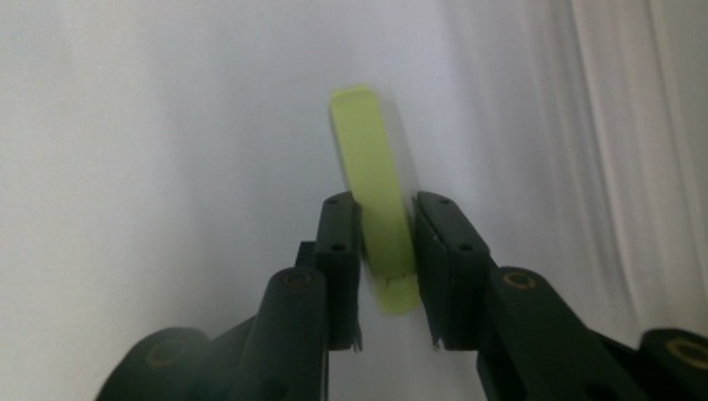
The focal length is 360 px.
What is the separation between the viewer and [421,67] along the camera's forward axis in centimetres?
11.0

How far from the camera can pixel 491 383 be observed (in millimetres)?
66

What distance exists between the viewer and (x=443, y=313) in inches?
2.95

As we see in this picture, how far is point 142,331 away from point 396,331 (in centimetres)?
8.5

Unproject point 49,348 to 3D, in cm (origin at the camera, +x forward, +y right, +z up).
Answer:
(12.3, -10.4, -5.1)

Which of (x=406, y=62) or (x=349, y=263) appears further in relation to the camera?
(x=406, y=62)

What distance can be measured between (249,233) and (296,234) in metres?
0.015

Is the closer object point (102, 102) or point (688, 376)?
point (688, 376)

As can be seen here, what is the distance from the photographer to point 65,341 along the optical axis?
0.403 feet

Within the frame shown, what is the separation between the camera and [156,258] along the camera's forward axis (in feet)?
0.392

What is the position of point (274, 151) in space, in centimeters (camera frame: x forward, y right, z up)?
(11.5, -2.5, 1.6)

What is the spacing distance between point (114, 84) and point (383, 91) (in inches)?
3.48

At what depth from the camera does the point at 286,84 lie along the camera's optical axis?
0.374 feet

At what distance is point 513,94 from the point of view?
0.355ft

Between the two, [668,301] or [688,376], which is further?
[668,301]

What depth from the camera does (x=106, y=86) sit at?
119mm

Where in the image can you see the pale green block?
(376, 196)
